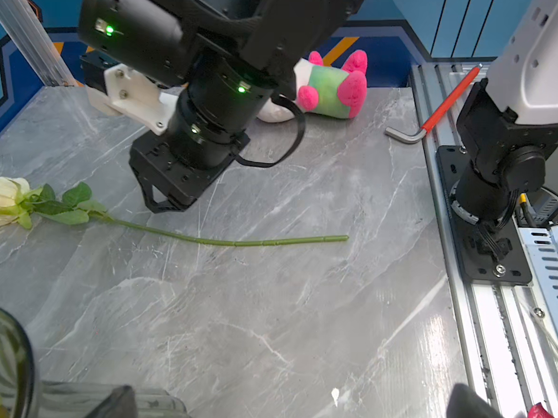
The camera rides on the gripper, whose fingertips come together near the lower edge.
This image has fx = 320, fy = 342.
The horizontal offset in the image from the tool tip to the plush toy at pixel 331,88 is 6.3 cm right.
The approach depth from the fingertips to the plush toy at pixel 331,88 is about 43.9 cm.
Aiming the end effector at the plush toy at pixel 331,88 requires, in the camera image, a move up.
